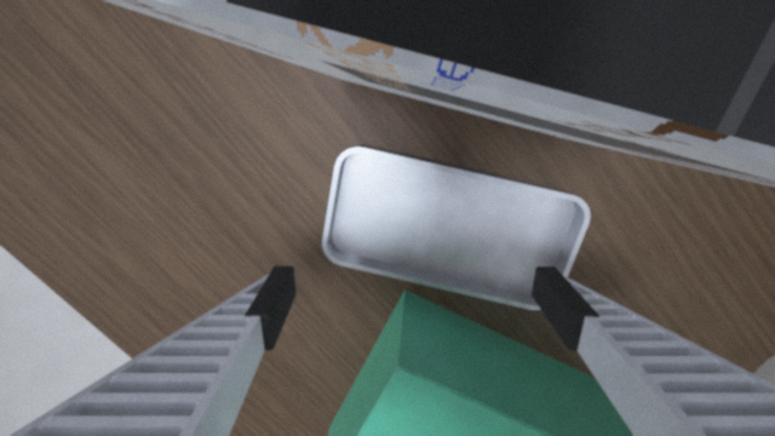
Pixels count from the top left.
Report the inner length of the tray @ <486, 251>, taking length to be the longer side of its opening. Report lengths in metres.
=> 0.098
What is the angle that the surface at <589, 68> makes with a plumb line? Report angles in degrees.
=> 90
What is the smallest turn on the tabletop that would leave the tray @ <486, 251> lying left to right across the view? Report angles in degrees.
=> 12
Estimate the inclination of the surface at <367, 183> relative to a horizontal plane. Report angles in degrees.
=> 0
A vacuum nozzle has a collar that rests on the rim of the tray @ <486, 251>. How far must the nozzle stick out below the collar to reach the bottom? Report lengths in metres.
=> 0.009
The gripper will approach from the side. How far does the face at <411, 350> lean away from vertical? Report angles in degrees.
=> 0
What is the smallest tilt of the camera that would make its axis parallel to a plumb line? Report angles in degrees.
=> 18
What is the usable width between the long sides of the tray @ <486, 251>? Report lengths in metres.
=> 0.047
